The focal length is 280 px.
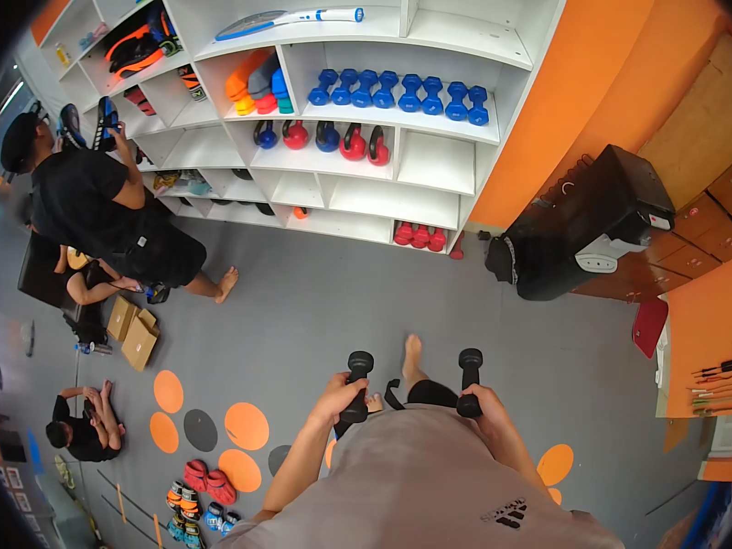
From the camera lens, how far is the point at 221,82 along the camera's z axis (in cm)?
83.3

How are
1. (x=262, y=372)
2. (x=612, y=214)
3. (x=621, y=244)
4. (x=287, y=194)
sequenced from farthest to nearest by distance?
(x=262, y=372) → (x=287, y=194) → (x=621, y=244) → (x=612, y=214)

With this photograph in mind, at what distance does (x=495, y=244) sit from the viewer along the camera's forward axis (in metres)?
1.67

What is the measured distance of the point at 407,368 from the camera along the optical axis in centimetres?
141.1

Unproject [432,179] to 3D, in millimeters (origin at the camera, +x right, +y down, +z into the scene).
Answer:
(274, -398, 1107)

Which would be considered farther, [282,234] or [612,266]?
[282,234]

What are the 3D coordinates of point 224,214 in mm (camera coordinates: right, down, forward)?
(-1061, -444, 1887)

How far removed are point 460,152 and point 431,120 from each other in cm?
38.2

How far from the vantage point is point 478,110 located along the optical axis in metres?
0.75

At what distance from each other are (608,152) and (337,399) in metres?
1.20

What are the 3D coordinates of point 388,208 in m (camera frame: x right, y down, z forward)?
(0.115, -0.346, 1.444)

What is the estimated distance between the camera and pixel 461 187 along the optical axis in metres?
1.11

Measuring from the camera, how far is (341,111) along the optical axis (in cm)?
87.1

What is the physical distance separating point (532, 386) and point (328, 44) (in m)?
2.47

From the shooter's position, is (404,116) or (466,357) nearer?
(466,357)

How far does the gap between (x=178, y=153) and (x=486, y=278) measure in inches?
82.27

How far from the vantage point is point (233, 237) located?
6.040 feet

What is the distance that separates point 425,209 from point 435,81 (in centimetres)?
71.7

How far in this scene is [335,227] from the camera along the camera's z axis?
5.884 ft

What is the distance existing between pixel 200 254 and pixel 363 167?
891 mm

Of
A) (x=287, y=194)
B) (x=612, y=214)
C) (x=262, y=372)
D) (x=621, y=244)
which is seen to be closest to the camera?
(x=612, y=214)

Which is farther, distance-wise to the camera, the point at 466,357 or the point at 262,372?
the point at 262,372

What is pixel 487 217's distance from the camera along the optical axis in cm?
173.2
